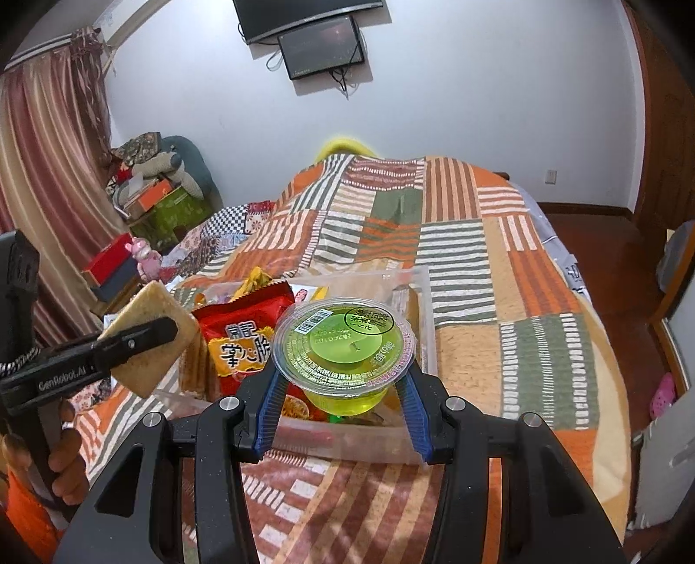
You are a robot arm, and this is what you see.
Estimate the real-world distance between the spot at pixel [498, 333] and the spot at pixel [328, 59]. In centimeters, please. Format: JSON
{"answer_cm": 137.2}

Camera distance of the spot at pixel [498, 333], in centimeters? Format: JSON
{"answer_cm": 23.0}

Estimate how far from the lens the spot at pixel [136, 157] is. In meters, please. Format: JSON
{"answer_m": 1.302}

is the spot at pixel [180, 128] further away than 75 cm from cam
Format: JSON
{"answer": true}

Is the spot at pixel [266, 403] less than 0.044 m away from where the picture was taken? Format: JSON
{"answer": false}

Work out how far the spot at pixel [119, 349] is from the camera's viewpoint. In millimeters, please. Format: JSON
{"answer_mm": 119}

